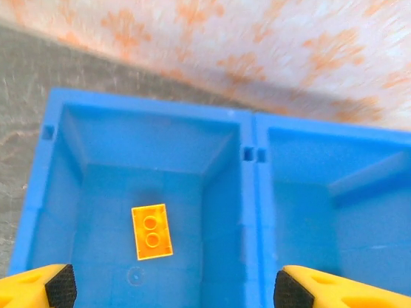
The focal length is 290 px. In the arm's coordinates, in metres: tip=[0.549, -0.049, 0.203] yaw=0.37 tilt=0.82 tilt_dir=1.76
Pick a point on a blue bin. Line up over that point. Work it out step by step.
Blue bin: pixel (249, 185)
Spot straight below the gripper: (140, 278)
Error right in the image ~ 0.068 m
Error up in the image ~ 0.060 m
Image right, in the arm's axes = (cos(yaw), sin(yaw)) = (cos(0.37), sin(0.37)) = (0.932, 0.362)
Image up, in the arm's axes = (-sin(yaw), cos(yaw)) = (-0.362, 0.932)
Move = error right * image right + error up * image up = 0.068 * (0.932, 0.362) + 0.060 * (-0.362, 0.932) = (0.042, 0.081) m
Target = tip + move = (0.549, -0.049) + (0.042, 0.081) = (0.591, 0.032) m
Distance to move = sqrt(0.042**2 + 0.081**2) = 0.091 m
Lined up before the move (within 0.02 m)? 0.091 >= 0.02, so no
